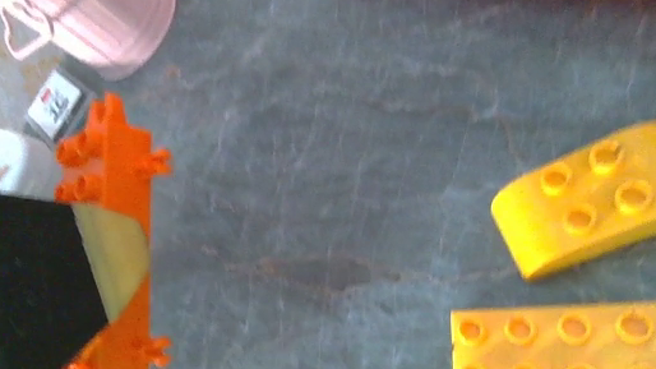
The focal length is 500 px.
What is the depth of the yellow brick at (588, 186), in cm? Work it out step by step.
True size ≈ 3.5 cm
Opposite edges: (575, 150), (611, 249)
Size in the image = √((611 − 575)² + (249 − 150)²) = 105 px
Distance = focal length × true size ÷ size in the image = 500 × 3.5 ÷ 105 = 16.7 cm
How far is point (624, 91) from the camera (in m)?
0.185
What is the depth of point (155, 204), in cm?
31.7
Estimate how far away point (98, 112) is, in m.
0.183
